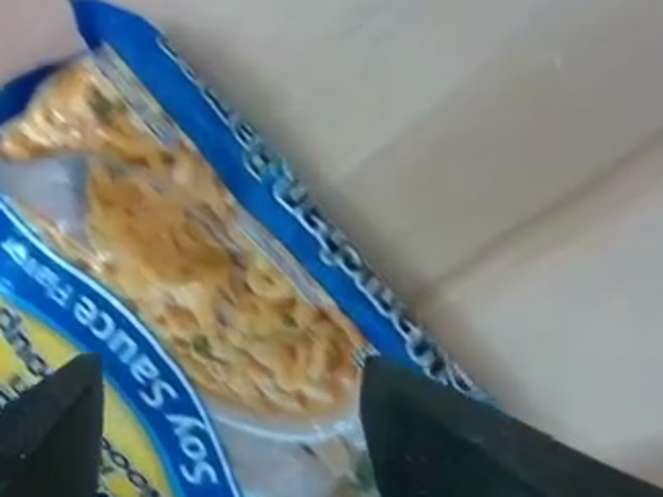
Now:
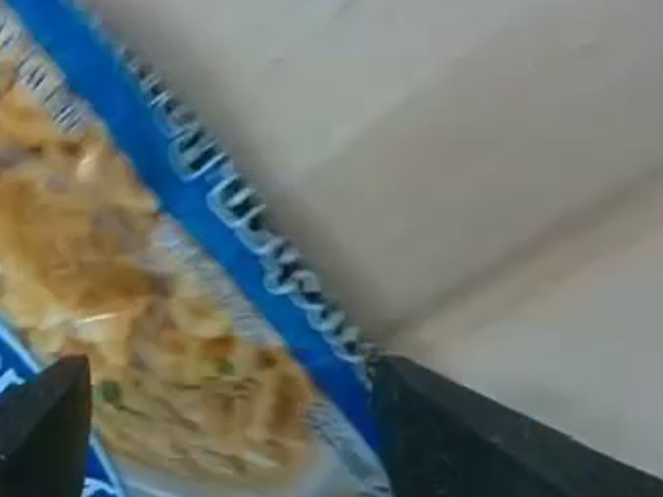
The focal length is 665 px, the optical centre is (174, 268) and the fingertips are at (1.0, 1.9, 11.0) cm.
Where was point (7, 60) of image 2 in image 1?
[118, 95]
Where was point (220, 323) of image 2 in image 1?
[285, 288]
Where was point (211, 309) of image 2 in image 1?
[278, 277]
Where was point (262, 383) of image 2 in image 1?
[319, 333]
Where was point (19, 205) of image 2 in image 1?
[128, 204]
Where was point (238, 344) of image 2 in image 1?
[299, 303]
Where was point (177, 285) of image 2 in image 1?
[251, 260]
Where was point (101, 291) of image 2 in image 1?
[192, 267]
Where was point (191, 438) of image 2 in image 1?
[264, 379]
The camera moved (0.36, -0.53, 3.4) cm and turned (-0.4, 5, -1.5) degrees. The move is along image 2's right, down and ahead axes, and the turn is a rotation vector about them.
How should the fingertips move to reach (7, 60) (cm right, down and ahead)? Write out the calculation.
In image 1: (118, 95)
Lens distortion: small
With the camera's turn undone = (118, 95) rotated by (0.4, -5, 1.5) degrees = (64, 86)
Shift in x = 64 - 7 = 57 px
Pixels from centre = 64 - 174 = -110 px
Depth = (focal length * move right - pixels from centre * move ahead) / shift = (665 * 0.36 - (-110) * 3.4) / 57 = (239.4 - (-374)) / 57 = 613.4 / 57 = 10.8 cm
Right of the camera = (x - centre x) * depth / focal length = (7 - 174) * 10.8 / 665 = -2.7 cm
Down from the camera = (y - centre y) * depth / focal length = (60 - 268) * 10.8 / 665 = -3.4 cm
Offset = (right, down, depth) - fingertips = (-2.7, -3.4, 10.8) - (1.0, 1.9, 11.0) = (-3.7, -5.3, -0.2) cm
Is that point where the fingertips would close? no
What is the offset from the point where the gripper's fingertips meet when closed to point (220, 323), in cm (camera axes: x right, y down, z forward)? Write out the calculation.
In image 1: (285, 288)
Lens distortion: small
With the camera's turn undone = (285, 288) rotated by (0.4, -5, 1.5) degrees = (226, 285)
Shift in y = 285 - 323 = -38 px
Pixels from centre = 285 - 268 = 17 px
Depth = (focal length * move down - pixels from centre * move ahead) / shift = (665 * (-0.53) - 17 * 3.4) / (-38) = (-352.45 - 57.8) / (-38) = -410.25 / (-38) = 10.8 cm
Right of the camera = (x - centre x) * depth / focal length = (220 - 174) * 10.8 / 665 = 0.7 cm
Down from the camera = (y - centre y) * depth / focal length = (323 - 268) * 10.8 / 665 = 0.9 cm
Offset = (right, down, depth) - fingertips = (0.7, 0.9, 10.8) - (1.0, 1.9, 11.0) = (-0.3, -1.0, -0.2) cm
Is that point where the fingertips would close? yes
